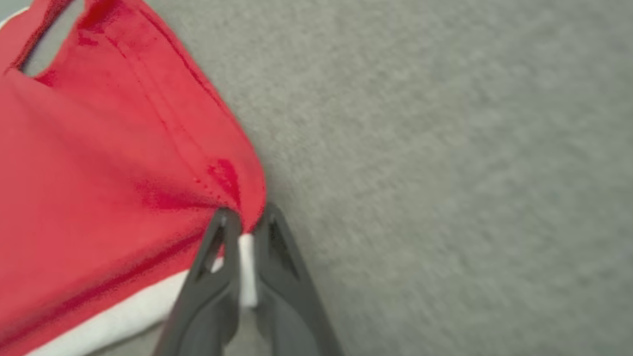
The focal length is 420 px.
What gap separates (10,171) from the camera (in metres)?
0.154

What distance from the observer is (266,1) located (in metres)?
0.145

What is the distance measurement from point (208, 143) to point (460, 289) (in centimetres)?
7.4

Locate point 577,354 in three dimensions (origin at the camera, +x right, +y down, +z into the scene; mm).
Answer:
(42, 29, 78)

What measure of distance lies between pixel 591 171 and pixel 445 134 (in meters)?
0.027

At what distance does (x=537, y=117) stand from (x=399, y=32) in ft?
0.134

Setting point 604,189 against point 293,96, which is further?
point 293,96

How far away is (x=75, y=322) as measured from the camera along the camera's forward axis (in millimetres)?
109

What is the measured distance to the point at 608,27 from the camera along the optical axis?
10.0 centimetres

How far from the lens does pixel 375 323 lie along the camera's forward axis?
0.089 metres

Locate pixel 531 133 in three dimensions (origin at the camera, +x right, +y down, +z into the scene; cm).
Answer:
(4.3, -0.9, 9.5)

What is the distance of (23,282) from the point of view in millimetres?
121

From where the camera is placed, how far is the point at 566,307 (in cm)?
8.1

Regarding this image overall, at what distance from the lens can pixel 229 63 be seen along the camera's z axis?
0.450 feet

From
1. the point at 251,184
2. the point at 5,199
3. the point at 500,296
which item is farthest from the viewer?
the point at 5,199

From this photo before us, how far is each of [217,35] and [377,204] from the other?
0.287 feet

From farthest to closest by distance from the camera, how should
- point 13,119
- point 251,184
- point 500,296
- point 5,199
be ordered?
point 13,119
point 5,199
point 251,184
point 500,296

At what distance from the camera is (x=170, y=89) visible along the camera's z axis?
0.462 feet

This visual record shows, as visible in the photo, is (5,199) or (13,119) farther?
(13,119)

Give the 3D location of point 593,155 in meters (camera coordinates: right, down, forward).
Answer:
(0.051, -0.004, 0.090)

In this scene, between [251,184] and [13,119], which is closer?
[251,184]

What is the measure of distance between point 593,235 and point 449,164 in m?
0.028
